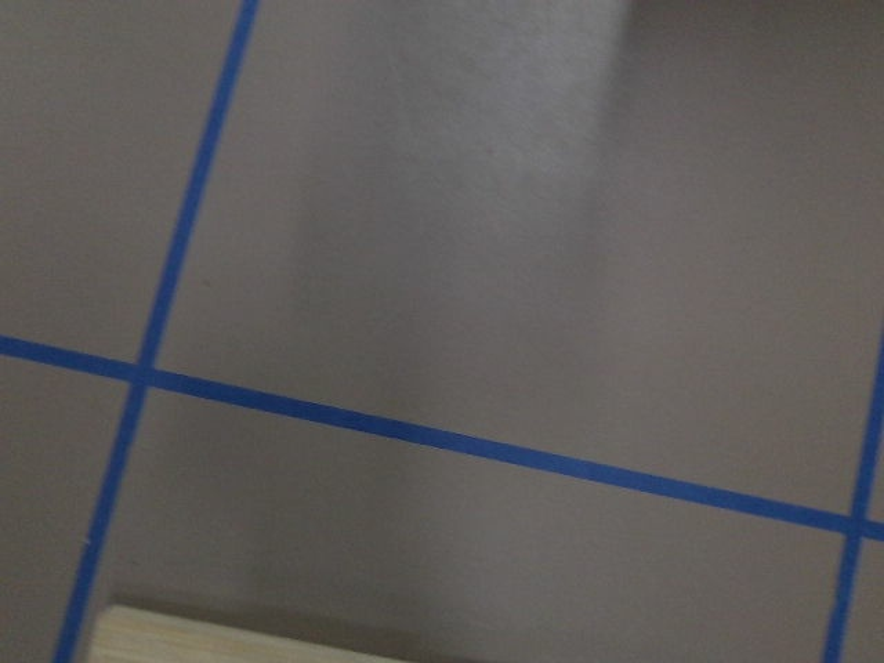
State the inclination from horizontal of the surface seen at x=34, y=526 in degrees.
0
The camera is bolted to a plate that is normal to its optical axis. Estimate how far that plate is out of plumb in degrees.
85
